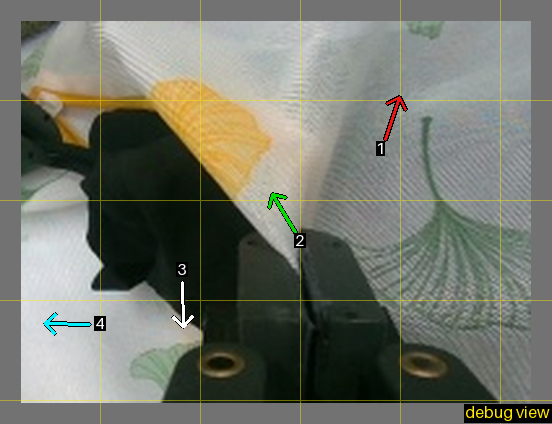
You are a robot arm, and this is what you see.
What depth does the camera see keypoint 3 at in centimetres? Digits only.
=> 21.5
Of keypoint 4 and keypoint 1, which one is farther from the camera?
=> keypoint 1
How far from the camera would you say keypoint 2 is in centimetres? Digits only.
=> 12.6
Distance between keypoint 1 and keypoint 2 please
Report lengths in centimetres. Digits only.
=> 15.4
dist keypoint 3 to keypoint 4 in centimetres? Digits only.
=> 5.5
